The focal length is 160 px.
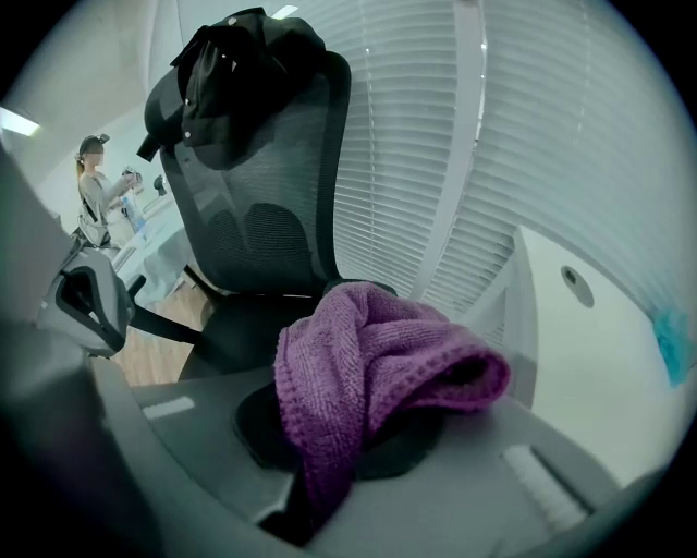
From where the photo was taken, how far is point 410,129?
0.217m

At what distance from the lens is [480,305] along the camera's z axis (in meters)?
0.269

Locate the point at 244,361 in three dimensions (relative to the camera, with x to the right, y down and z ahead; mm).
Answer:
(-268, 229, 360)

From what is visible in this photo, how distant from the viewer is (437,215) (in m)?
0.279

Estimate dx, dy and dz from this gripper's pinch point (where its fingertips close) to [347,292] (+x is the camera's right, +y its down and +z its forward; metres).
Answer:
(0.008, -0.042, -0.007)

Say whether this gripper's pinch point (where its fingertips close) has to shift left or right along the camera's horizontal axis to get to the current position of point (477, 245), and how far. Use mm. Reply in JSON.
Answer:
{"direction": "right", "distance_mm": 265}

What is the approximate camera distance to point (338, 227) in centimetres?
51.9

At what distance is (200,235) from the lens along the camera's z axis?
36.2cm

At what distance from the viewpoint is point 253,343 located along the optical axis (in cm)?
39.5

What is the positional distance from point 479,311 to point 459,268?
0.350 ft

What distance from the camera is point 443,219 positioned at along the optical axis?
27.5 cm

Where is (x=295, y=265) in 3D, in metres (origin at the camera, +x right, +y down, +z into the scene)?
(-0.120, -0.020, 0.373)

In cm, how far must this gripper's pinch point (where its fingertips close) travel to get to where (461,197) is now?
30.4

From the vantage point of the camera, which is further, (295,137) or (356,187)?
(356,187)

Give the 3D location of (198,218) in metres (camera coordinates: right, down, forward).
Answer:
(-0.391, -0.146, 0.333)

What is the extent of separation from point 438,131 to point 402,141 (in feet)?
0.221

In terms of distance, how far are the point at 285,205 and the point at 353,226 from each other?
227 millimetres

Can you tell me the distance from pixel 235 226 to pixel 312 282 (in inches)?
9.02

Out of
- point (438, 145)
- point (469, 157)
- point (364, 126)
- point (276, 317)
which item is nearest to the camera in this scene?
point (469, 157)

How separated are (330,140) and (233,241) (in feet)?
1.052

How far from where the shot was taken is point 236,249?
0.370 metres

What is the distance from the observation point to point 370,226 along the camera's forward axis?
0.432m

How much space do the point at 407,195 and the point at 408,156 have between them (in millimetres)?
79

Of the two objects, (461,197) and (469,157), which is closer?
(469,157)

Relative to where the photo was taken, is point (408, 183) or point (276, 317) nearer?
point (408, 183)

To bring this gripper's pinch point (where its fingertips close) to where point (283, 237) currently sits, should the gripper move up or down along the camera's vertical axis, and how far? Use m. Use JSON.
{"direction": "up", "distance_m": 0.132}

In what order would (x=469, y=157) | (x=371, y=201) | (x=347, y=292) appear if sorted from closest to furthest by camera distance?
(x=347, y=292) < (x=469, y=157) < (x=371, y=201)
